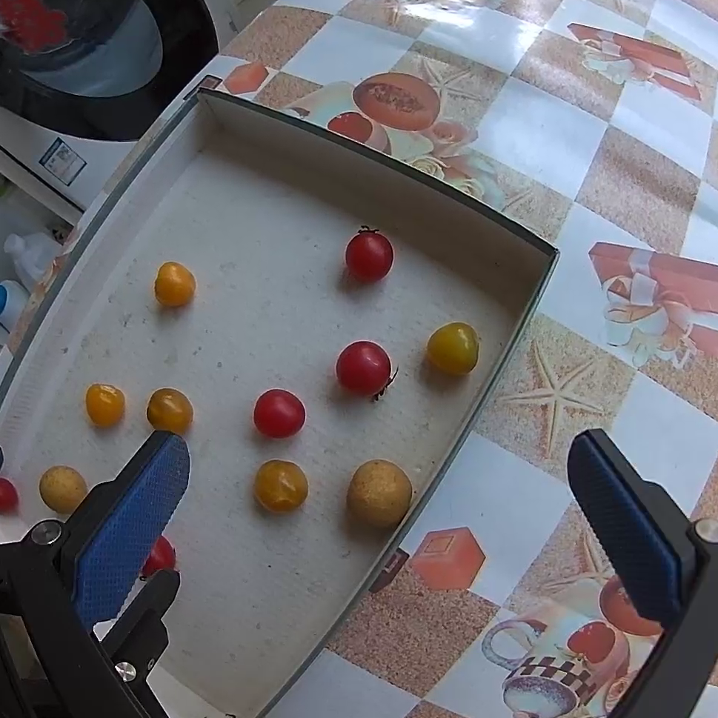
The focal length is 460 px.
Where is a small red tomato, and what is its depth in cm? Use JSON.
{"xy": [278, 416], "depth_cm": 18.2}
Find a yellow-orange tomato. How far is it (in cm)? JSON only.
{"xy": [101, 399], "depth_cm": 19.2}
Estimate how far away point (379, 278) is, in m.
0.205
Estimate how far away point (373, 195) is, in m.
0.222
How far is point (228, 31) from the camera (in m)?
0.909
